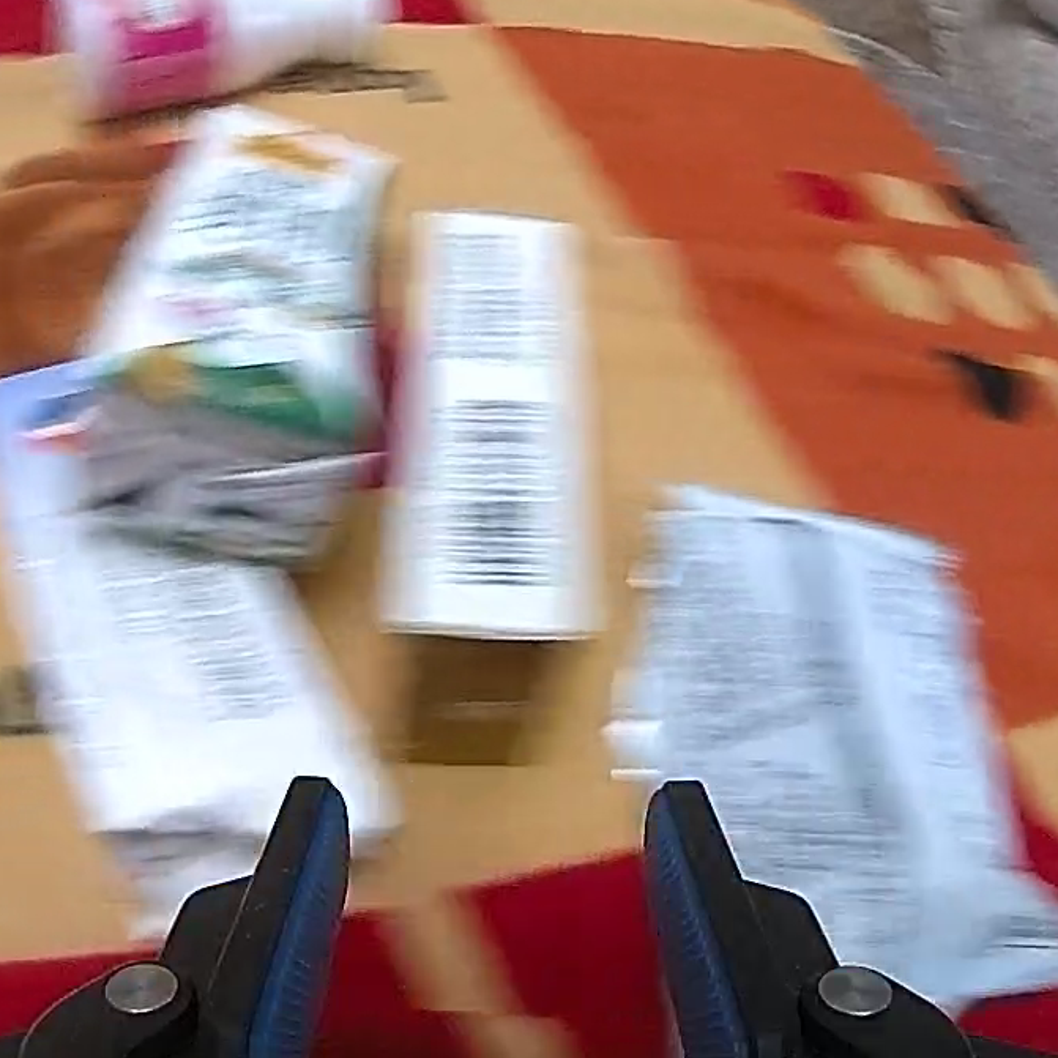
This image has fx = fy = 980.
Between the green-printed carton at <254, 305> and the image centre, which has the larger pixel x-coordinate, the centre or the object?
the centre

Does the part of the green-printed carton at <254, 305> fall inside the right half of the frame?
no

